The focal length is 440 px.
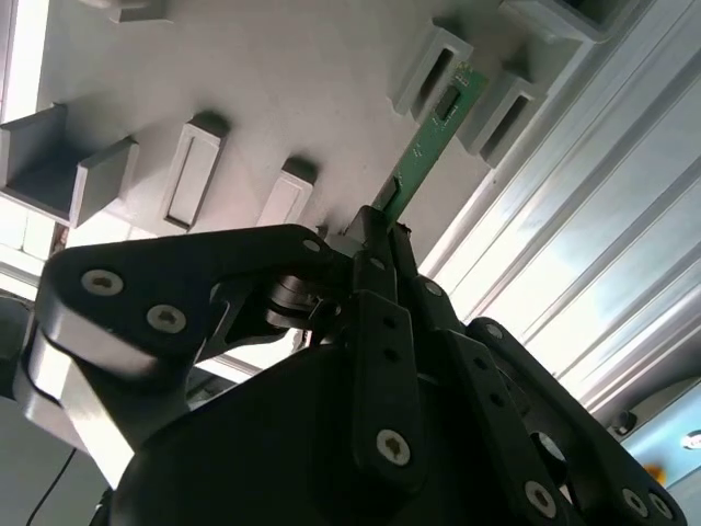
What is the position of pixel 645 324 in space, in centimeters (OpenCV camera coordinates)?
(18.2, 4.0, 26.4)

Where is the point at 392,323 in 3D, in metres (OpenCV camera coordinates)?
(0.010, 0.014, 0.096)

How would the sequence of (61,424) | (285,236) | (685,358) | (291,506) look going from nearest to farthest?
(291,506) → (61,424) → (285,236) → (685,358)

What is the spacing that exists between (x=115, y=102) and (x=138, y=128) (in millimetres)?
15

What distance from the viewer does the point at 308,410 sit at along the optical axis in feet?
0.242

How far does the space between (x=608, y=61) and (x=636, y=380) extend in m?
0.210

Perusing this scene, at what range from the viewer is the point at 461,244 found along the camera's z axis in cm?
24.2

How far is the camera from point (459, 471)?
2.95 inches

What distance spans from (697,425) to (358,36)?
0.287 metres

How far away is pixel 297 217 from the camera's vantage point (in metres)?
0.219

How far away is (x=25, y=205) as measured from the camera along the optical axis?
19.0 cm

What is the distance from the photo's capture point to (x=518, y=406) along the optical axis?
4.13 inches

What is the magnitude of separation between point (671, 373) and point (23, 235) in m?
0.415

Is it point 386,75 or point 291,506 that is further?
point 386,75

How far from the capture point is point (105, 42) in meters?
0.189

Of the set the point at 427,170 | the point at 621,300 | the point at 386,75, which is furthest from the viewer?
the point at 621,300

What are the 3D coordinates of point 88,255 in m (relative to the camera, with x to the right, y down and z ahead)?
(-0.047, -0.001, 0.078)

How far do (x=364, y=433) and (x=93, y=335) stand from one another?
1.77 inches

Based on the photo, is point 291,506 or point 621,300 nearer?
point 291,506

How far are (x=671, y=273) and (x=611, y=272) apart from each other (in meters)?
0.034

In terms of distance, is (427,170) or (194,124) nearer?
(427,170)

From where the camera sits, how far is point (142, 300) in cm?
7.6

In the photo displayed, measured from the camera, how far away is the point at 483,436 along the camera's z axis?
76 millimetres
